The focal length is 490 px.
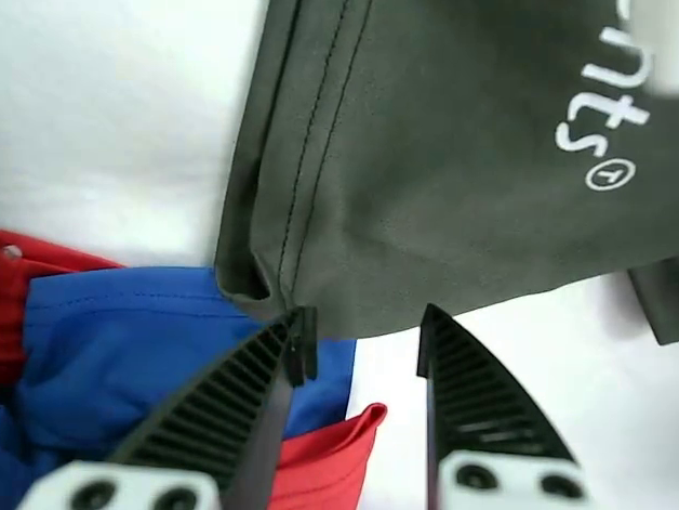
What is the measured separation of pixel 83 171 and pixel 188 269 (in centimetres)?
4.4

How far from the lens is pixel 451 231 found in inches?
6.52

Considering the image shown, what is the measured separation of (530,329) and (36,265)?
0.174 meters

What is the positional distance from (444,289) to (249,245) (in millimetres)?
71

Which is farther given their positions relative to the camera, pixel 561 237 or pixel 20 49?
pixel 561 237

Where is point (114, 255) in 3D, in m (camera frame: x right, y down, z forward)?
(-0.077, 0.000, 0.168)

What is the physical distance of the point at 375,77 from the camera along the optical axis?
145 mm

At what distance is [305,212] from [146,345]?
72 millimetres

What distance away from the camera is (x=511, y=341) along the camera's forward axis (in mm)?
188

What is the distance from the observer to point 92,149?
0.501ft

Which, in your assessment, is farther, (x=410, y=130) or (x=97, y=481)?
(x=410, y=130)

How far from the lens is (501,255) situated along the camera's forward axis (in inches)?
6.76

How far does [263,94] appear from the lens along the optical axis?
14.6cm

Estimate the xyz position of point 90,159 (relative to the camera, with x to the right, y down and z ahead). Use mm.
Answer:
(-78, -30, 154)

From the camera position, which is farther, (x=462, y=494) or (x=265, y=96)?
(x=265, y=96)

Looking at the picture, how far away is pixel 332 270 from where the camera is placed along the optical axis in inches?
6.67

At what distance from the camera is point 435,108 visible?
0.148 meters
